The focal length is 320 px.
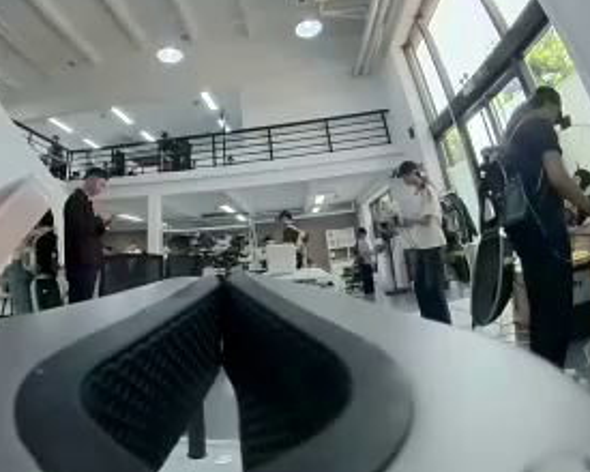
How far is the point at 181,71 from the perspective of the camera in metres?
6.101

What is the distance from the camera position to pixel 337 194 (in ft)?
23.933

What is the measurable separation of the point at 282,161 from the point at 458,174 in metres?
3.047

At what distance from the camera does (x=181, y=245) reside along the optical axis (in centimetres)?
289.7

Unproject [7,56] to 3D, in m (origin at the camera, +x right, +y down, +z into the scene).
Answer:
(-6.316, -3.470, 4.577)

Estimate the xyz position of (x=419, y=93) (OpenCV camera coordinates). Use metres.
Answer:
(2.280, -2.327, 5.277)

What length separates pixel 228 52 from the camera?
20.079 ft

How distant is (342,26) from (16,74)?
7.807m

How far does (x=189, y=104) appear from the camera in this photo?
6459mm

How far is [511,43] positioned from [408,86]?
2.546 m

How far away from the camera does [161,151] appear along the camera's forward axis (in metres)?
6.448

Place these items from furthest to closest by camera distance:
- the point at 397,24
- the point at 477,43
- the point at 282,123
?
the point at 282,123, the point at 397,24, the point at 477,43

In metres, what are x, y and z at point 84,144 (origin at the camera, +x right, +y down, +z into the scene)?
(-4.870, -1.850, 6.340)

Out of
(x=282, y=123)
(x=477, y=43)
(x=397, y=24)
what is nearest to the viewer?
(x=477, y=43)

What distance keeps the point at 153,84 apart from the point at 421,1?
221.18 inches

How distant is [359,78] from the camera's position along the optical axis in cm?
624.8

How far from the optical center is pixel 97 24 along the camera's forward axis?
4.775 meters

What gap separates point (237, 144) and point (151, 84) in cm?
243.7

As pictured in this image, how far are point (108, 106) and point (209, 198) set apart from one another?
3104mm

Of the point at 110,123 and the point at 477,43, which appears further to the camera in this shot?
the point at 110,123

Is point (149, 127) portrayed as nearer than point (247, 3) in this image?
No

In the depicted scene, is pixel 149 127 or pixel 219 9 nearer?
pixel 219 9

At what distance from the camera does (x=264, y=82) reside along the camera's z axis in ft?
20.319
